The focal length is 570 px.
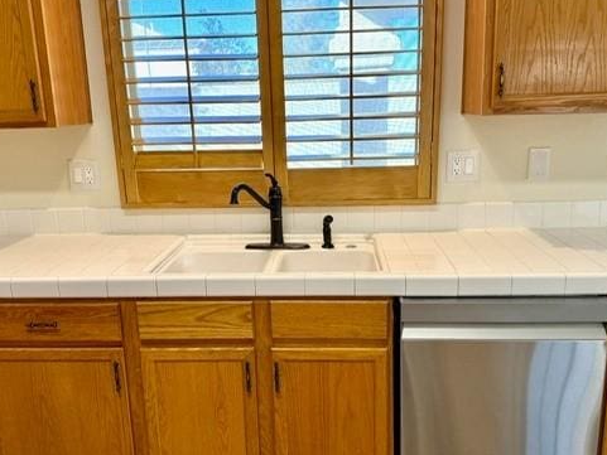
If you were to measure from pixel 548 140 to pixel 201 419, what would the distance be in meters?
1.60

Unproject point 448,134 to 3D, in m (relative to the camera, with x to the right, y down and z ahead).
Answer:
(0.55, -0.35, 2.16)

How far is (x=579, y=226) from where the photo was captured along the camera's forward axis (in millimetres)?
2187

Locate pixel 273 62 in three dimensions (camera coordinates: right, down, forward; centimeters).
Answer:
(-11, -60, 209)

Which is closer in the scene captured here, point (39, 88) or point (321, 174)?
point (39, 88)

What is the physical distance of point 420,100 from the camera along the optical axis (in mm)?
2099

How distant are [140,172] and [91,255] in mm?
427

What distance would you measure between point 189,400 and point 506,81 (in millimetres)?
1419

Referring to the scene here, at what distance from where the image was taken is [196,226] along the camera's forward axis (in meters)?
2.27

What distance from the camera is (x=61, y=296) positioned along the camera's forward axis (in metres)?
1.71

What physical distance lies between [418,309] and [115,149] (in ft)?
4.36

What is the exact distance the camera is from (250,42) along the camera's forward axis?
2.09 m

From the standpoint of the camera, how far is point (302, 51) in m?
2.08

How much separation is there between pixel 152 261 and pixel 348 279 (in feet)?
2.18

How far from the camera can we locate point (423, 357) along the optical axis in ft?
5.44

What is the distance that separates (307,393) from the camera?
5.75 ft

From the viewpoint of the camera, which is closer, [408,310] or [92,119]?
[408,310]

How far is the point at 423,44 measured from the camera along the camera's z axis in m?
2.05

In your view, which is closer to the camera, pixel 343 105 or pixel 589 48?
pixel 589 48

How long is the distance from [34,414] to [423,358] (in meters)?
1.24

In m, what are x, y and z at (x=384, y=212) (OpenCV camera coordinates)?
(0.31, -0.06, 2.21)
